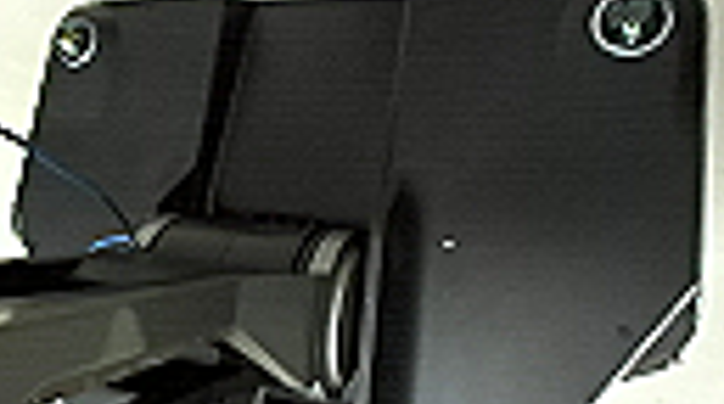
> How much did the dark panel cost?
The photo can't show what the panel cost, so I can't tell.
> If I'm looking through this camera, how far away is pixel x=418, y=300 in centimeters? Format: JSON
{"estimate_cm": 39.6}
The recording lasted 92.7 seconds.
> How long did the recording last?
92.7 seconds
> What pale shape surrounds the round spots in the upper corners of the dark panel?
A ring
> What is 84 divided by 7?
12
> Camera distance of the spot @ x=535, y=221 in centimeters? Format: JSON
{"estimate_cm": 39.2}
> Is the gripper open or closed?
Can't tell from this view
